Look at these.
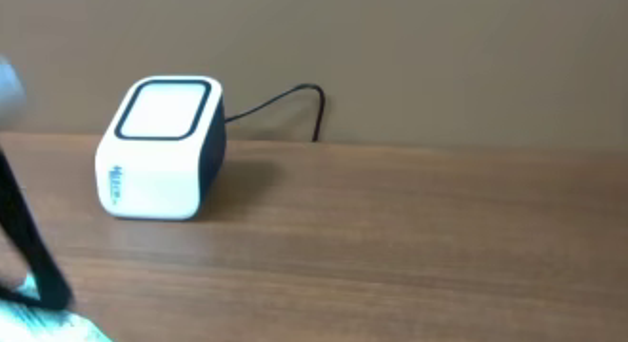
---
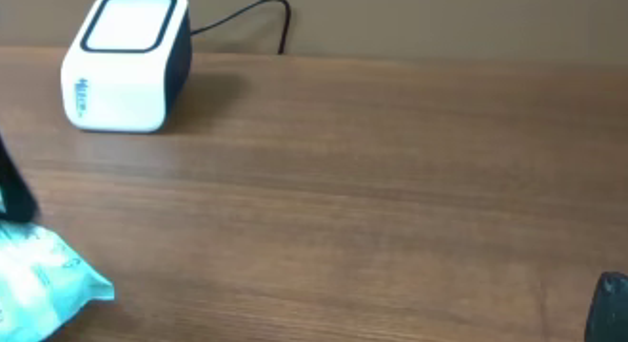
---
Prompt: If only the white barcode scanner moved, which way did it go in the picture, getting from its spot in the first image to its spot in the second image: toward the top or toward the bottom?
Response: toward the top

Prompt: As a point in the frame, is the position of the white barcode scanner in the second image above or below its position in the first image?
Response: above

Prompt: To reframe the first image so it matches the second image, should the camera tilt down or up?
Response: down

